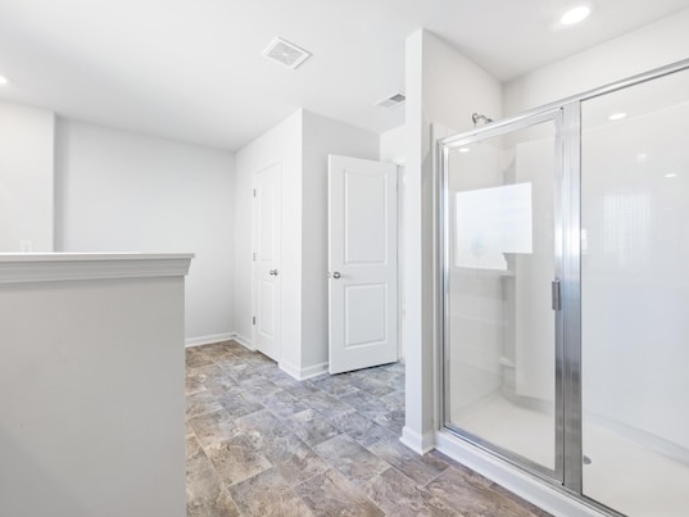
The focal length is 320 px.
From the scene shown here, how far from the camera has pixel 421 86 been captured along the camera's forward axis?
1896 mm

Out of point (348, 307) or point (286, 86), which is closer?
point (286, 86)

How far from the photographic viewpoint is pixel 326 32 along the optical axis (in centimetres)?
192

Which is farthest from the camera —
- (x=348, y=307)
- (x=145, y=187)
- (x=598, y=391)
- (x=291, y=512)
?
(x=145, y=187)

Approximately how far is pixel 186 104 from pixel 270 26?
141cm

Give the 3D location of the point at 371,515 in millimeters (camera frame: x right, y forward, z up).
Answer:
(122, 1430, -1148)

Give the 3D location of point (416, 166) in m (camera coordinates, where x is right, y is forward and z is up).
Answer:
(0.44, 1.94, 0.57)

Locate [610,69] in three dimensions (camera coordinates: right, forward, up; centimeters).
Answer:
(169, 200, 120)

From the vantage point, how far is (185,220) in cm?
389

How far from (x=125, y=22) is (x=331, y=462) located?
2772 mm

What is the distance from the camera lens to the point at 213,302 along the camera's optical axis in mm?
4092

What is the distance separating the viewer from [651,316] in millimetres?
1824

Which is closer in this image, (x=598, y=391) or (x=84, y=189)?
(x=598, y=391)

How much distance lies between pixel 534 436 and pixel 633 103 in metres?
1.96

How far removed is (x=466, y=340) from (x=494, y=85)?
1959mm

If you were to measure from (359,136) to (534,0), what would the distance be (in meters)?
1.90

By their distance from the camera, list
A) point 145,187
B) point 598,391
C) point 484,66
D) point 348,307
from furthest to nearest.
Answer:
1. point 145,187
2. point 348,307
3. point 484,66
4. point 598,391

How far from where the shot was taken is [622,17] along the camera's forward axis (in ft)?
5.87

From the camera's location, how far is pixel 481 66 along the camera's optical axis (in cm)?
229

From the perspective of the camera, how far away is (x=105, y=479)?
949 mm

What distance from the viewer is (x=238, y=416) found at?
2281mm

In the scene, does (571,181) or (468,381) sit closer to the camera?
(571,181)

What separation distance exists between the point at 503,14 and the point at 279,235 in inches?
97.2
